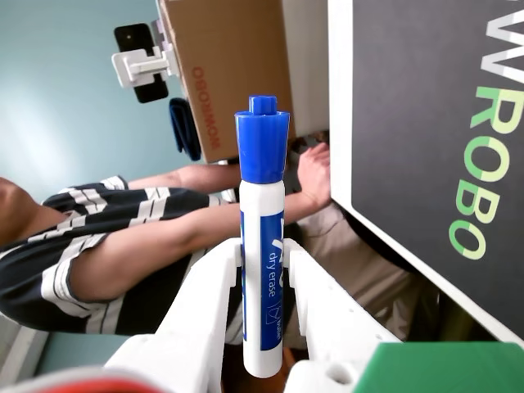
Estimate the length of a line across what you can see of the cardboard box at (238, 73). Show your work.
Physical span ≈ 27.0 cm
Edges: (181, 81), (287, 67)
Span in the image = sqrt((287 - 181)^2 + (81 - 67)^2) = 107 px
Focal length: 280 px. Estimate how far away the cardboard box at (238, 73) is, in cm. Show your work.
Distance from the camera = focal length * physical span / span in the image = 280 * 27.0 / 107 = 70.7 cm
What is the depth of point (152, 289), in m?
0.561
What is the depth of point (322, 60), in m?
0.747
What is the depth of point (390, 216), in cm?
39.7
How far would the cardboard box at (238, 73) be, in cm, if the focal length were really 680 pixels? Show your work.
Distance from the camera = focal length * physical span / span in the image = 680 * 27.0 / 107 = 171.6 cm
